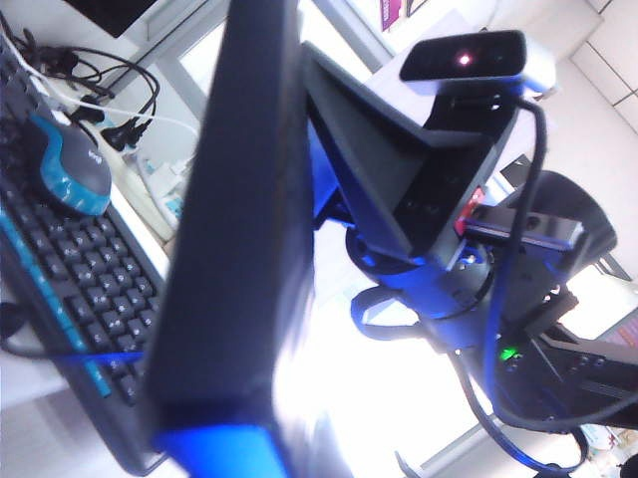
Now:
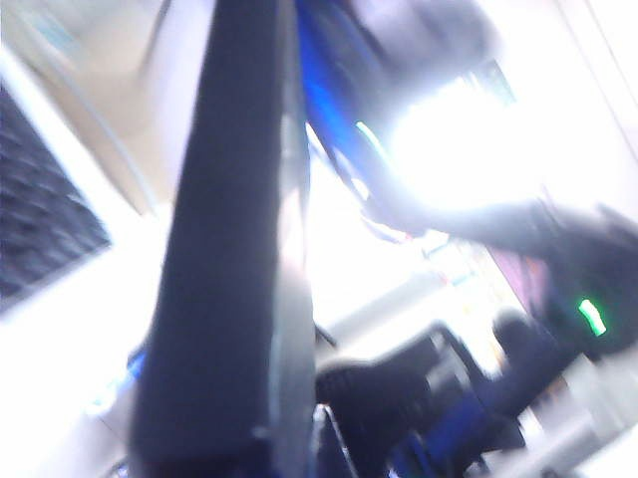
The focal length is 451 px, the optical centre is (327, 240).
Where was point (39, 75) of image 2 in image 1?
[162, 238]
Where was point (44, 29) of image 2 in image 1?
[168, 202]
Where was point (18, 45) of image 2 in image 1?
[147, 216]
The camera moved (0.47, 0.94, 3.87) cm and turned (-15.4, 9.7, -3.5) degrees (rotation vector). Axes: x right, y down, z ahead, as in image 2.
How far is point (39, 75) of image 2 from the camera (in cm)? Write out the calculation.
In image 1: (162, 238)
Lens distortion: small
Corrected for the turn = (162, 238) rotated by (15.4, -9.7, 3.5) degrees = (63, 94)
Parallax in x = 63 − 39 = 24 px
Pixels from centre = 63 − 327 = -264 px
Depth = (focal length × move right − pixels from centre × move ahead) / parallax = (451 × 0.47 − (-264) × 3.87) / 24 = (211.97 − (-1021.68)) / 24 = 1233.65 / 24 = 51.4 cm
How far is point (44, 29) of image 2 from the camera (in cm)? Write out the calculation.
In image 1: (168, 202)
Lens distortion: small
Corrected for the turn = (168, 202) rotated by (15.4, -9.7, 3.5) degrees = (68, 51)
Parallax in x = 68 − 44 = 24 px
Pixels from centre = 68 − 327 = -259 px
Depth = (focal length × move right − pixels from centre × move ahead) / parallax = (451 × 0.47 − (-259) × 3.87) / 24 = (211.97 − (-1002.33)) / 24 = 1214.3 / 24 = 50.6 cm
